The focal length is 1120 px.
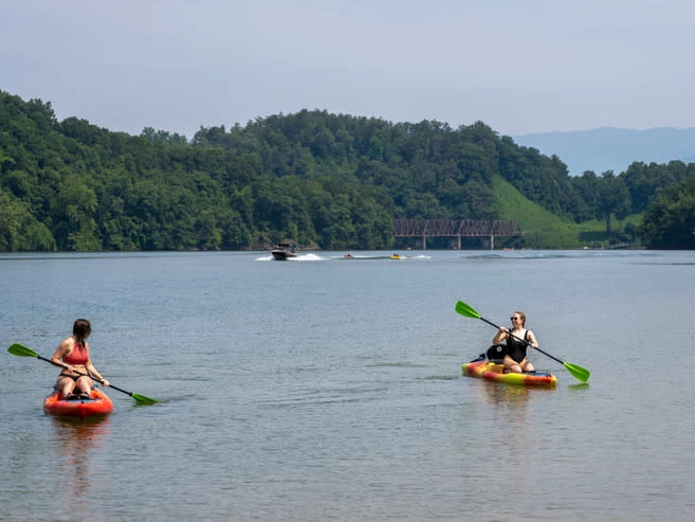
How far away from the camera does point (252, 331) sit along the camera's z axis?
54.9 m

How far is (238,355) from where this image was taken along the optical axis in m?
43.5

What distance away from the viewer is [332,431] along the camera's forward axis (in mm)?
25904

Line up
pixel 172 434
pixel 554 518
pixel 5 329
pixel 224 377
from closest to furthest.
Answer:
1. pixel 554 518
2. pixel 172 434
3. pixel 224 377
4. pixel 5 329

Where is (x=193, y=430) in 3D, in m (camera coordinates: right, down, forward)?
(-3.62, 3.96, 26.10)

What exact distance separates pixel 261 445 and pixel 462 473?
4960 mm

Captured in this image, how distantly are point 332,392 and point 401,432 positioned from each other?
722 cm

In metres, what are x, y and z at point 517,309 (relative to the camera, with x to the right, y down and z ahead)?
(11.13, 3.18, 73.15)

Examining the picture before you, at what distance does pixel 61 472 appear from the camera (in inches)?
838

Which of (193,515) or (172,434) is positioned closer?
(193,515)

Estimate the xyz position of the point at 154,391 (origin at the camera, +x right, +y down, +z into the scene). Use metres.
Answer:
(-5.69, 3.85, 32.93)

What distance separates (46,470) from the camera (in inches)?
845

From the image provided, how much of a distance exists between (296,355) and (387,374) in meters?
7.17

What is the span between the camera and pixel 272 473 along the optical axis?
2130 cm

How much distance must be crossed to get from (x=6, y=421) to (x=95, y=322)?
113ft

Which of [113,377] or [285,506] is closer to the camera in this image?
[285,506]

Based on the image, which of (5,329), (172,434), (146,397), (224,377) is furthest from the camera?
(5,329)

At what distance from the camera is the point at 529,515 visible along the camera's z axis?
18117 mm

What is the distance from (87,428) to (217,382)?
29.3 feet

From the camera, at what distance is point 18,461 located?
2237 centimetres

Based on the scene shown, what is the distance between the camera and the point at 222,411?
29023 millimetres

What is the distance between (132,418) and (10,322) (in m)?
36.0
